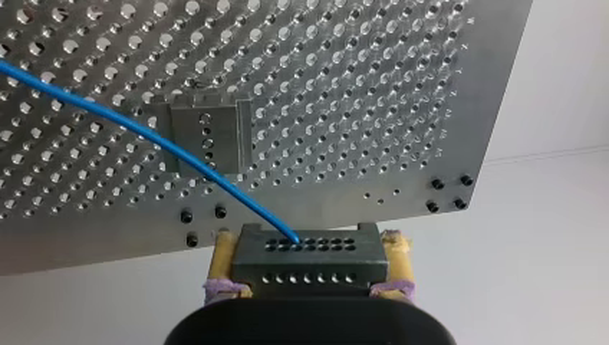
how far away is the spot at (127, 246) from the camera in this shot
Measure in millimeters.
390 millimeters

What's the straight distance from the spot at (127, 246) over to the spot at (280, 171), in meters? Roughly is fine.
0.15 meters

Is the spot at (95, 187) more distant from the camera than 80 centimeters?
no

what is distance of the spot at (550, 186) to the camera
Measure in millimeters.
888 millimeters

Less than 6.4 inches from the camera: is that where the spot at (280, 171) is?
no

